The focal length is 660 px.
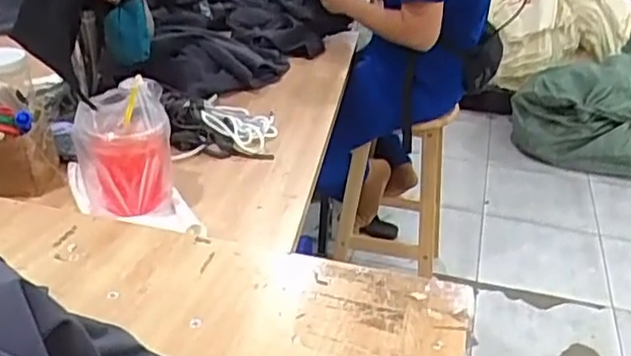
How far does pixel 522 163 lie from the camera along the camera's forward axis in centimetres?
244.7

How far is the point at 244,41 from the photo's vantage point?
144.7cm

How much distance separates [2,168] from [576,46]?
2.087 m

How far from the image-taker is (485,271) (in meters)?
1.959

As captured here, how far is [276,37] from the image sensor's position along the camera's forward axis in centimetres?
143.7

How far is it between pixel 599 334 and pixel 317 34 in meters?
1.098

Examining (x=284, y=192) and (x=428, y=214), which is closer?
(x=284, y=192)

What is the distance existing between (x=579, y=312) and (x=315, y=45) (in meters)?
1.061

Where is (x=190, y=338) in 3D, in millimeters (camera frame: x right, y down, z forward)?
(-125, 161, 659)

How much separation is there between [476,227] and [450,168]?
329mm

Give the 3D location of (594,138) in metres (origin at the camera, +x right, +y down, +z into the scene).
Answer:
(0.973, -0.138, 2.297)

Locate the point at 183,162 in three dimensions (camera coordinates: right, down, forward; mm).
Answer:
(-216, -26, 1074)

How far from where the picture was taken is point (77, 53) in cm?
116.3

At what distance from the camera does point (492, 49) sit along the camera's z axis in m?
1.436

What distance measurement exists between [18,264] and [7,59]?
1.664 feet

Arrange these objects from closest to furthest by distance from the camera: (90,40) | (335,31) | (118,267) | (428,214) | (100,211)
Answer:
(118,267), (100,211), (90,40), (335,31), (428,214)

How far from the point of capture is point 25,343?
1.253 feet

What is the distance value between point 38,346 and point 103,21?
77.0 cm

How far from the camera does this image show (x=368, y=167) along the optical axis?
1.649 meters

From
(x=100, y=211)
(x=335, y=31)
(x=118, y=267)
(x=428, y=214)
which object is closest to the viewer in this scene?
(x=118, y=267)

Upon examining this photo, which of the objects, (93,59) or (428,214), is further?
(428,214)

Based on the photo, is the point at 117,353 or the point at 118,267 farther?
the point at 118,267

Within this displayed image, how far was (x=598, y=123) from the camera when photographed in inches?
89.47
